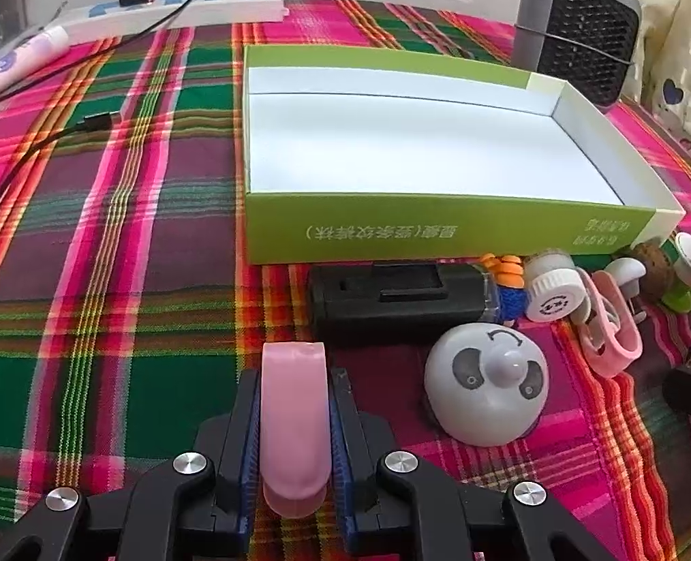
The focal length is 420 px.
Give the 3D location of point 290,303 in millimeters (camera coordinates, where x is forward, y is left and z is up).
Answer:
(150, 20, -8)

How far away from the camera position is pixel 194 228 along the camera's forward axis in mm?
167

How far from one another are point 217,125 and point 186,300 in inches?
4.75

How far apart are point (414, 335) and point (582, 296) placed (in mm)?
73

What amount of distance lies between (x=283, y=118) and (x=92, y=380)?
173 mm

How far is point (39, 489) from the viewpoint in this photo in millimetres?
93

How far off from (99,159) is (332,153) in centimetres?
12.6

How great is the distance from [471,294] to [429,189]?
0.262 feet

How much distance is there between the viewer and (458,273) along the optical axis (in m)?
0.142

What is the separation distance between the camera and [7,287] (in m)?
0.134

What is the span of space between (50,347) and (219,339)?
0.065 metres

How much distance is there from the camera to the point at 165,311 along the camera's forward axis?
5.54 inches

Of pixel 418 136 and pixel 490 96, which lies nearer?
pixel 418 136

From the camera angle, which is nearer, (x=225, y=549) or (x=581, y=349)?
(x=225, y=549)

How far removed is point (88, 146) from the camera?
7.77 inches

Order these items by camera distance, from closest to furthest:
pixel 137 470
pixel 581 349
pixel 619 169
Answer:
pixel 137 470, pixel 581 349, pixel 619 169

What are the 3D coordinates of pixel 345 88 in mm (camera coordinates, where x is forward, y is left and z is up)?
(248, -2, 122)

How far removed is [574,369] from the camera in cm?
14.9

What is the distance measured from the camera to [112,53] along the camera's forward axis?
0.950 ft

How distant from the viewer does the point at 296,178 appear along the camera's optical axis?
7.59 inches

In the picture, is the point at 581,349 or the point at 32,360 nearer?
the point at 32,360

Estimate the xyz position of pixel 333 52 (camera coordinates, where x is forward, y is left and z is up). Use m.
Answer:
(0.229, 0.004, 0.138)

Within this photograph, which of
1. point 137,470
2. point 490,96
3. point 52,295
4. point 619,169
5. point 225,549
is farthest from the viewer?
point 490,96
